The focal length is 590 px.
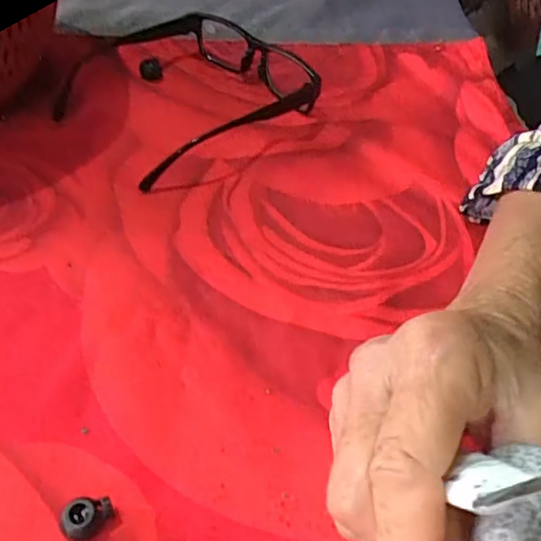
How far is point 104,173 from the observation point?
0.37 meters

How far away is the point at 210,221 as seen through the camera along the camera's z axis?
1.139 ft

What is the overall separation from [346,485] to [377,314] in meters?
0.14

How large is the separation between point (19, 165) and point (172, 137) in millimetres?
98

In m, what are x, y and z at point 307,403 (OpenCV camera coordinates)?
(0.017, 0.061, 0.267)

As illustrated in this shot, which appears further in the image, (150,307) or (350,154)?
(350,154)

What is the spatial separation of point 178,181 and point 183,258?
0.07 meters

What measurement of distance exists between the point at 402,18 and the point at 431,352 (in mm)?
529

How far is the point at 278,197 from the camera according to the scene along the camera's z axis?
36.1 cm

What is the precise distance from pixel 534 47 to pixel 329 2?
1.487ft

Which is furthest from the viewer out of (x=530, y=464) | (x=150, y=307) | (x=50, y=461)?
(x=150, y=307)

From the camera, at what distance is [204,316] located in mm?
300

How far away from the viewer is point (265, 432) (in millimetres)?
257

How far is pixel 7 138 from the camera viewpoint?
15.19 inches

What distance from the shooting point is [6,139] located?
38.5cm

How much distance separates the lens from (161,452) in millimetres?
250

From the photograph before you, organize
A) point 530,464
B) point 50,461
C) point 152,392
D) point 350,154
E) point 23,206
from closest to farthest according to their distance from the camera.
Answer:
point 530,464 < point 50,461 < point 152,392 < point 23,206 < point 350,154

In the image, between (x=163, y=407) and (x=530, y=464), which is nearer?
(x=530, y=464)

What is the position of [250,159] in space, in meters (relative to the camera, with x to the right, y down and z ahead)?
(-0.013, -0.071, 0.380)

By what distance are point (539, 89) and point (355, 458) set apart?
94.7 centimetres

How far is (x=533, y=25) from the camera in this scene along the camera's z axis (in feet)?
2.68

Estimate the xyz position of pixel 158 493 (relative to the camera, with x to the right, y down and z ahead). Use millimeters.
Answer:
(-45, 90, 238)
